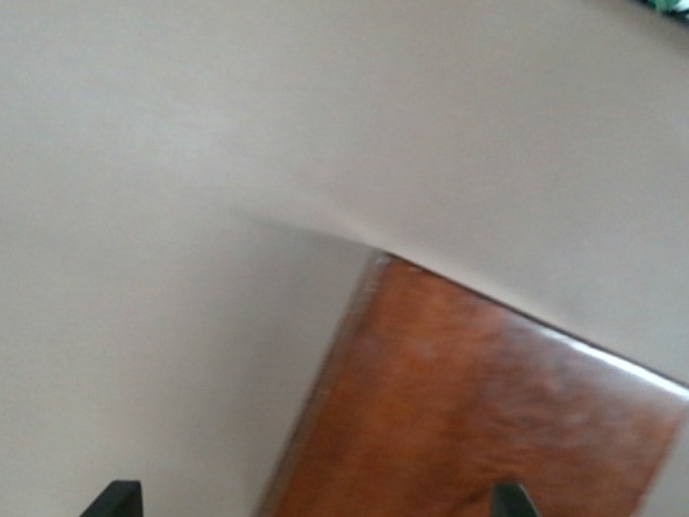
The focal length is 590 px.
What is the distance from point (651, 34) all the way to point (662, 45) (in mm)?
16

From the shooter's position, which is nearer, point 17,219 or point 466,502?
point 466,502

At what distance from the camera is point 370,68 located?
2.084ft

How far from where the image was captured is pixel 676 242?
2.094ft

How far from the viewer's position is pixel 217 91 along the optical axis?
2.092 feet

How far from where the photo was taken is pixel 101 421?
2.124 ft

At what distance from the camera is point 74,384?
647 millimetres

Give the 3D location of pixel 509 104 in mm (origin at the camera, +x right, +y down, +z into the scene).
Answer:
(176, -163, 635)

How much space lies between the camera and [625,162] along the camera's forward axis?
0.636 metres

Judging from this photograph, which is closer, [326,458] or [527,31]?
[326,458]

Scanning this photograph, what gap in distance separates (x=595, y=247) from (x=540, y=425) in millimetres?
278

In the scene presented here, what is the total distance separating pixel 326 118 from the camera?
63.7 centimetres

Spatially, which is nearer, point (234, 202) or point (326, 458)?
point (326, 458)

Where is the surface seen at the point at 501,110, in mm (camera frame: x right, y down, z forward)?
(168, -156, 635)

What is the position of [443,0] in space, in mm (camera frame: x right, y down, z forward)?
(105, -270, 633)

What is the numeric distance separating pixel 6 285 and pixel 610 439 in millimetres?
614

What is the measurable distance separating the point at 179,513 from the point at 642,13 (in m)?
0.740

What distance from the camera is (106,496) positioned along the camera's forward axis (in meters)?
0.136

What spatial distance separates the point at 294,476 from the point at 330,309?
9.24 inches

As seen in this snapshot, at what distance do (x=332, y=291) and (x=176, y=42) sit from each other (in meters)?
0.310

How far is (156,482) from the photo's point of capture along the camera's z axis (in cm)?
64.8
